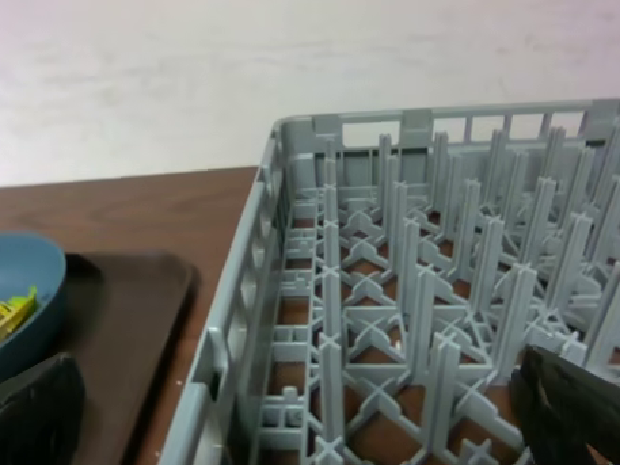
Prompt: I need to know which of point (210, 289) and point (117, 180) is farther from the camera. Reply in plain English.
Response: Point (117, 180) is deeper.

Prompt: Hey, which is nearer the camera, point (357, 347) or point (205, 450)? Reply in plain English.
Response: The nearer one is point (205, 450).

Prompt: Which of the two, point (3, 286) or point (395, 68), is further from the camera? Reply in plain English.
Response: The farther one is point (395, 68).

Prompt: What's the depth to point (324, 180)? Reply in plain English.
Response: It's 50 cm away.

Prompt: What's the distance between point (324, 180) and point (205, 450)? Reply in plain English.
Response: The distance is about 36 cm.

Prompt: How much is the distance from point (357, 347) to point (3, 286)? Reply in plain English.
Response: approx 33 cm

